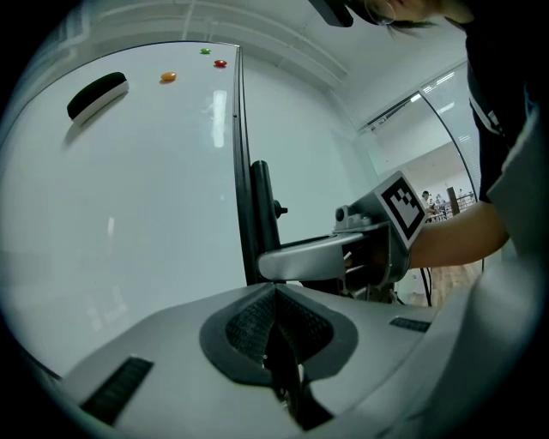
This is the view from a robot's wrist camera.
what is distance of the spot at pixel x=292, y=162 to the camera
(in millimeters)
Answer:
778 mm
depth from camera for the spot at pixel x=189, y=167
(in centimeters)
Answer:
47.2 cm
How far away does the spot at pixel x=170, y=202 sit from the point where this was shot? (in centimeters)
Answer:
41.0 cm
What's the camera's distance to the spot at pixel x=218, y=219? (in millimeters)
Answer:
488 mm
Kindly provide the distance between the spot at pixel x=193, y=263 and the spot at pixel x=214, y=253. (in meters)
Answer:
0.084 m
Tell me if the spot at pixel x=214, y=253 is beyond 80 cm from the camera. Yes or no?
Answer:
no
